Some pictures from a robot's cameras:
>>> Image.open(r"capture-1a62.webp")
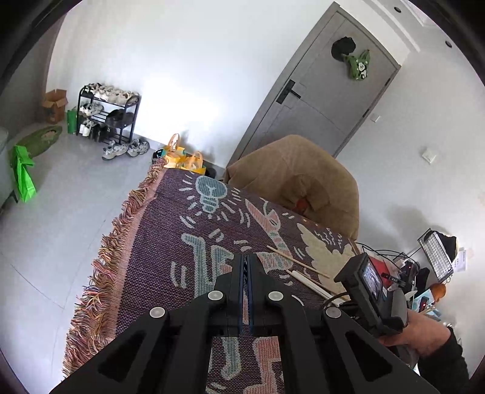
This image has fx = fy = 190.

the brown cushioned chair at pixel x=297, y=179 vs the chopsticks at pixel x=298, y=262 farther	The brown cushioned chair.
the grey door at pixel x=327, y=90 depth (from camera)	1206 mm.
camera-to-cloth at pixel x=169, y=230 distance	293 mm.
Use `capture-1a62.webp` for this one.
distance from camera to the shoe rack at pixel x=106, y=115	1189 mm.
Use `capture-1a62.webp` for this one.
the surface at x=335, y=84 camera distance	1159 mm.
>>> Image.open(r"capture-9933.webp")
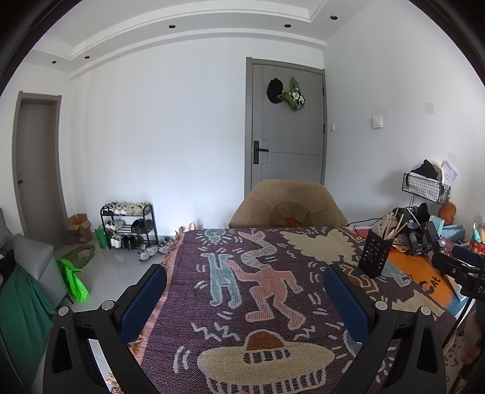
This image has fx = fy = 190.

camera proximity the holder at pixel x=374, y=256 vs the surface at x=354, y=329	The surface at x=354, y=329.
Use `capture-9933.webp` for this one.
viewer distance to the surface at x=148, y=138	1657 mm.
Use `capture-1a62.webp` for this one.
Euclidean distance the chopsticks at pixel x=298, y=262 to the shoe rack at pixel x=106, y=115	1882 mm.
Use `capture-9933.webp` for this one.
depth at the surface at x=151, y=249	1701 mm.
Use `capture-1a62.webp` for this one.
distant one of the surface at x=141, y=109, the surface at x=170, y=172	The surface at x=141, y=109.
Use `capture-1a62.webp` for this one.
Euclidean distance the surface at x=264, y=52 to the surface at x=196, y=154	963 mm.
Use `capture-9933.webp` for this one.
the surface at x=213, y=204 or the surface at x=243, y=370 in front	The surface at x=243, y=370.
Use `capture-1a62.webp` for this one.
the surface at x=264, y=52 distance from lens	1038 mm.
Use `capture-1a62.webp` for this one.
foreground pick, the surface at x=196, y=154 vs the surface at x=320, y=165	The surface at x=320, y=165.
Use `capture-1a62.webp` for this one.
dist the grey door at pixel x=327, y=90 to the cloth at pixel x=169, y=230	1608 mm.
